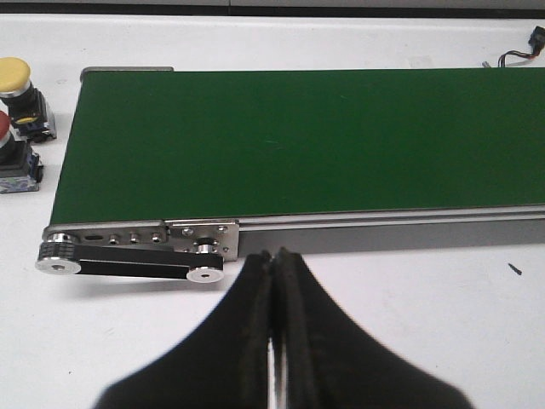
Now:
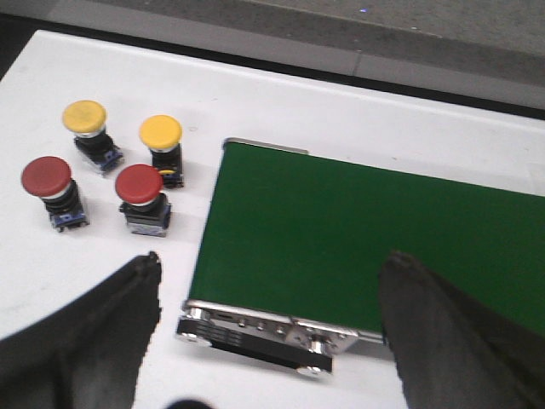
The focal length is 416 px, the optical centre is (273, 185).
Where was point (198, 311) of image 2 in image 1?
[62, 235]
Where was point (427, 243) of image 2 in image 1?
[301, 129]
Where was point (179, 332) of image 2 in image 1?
[40, 258]
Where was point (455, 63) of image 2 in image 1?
out of view
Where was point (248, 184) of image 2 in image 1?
[108, 107]
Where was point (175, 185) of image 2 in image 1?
[46, 138]
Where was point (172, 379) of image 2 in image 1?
[61, 323]
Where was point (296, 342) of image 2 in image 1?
[184, 252]
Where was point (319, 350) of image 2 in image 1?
[206, 251]
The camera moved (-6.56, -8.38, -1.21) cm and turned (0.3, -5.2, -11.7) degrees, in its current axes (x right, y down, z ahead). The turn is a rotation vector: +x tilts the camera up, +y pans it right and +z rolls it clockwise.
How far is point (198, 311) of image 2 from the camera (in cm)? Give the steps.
Same point in image 1: (62, 235)
Lens distortion: small
With the camera's turn undone = (62, 235) rotated by (-0.3, 5.2, 11.7) degrees = (102, 197)
Shift in y = 197 - 311 = -114 px
Pixels from centre = 197 - 185 = 12 px
Depth = (focal length * move down - pixels from centre * move ahead) / shift = (416 * (-8.38) - 12 * (-1.21)) / (-114) = (-3486.08 - (-14.52)) / (-114) = -3471.56 / (-114) = 30.5 cm
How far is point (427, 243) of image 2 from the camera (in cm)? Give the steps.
Same point in image 1: (301, 129)
Lens distortion: small
With the camera's turn undone = (301, 129) rotated by (-0.3, 5.2, 11.7) degrees = (350, 141)
Shift in y = 141 - 243 = -102 px
Pixels from centre = 141 - 185 = -44 px
Depth = (focal length * move down - pixels from centre * move ahead) / shift = (416 * (-8.38) - (-44) * (-1.21)) / (-102) = (-3486.08 - 53.24) / (-102) = -3539.32 / (-102) = 34.7 cm
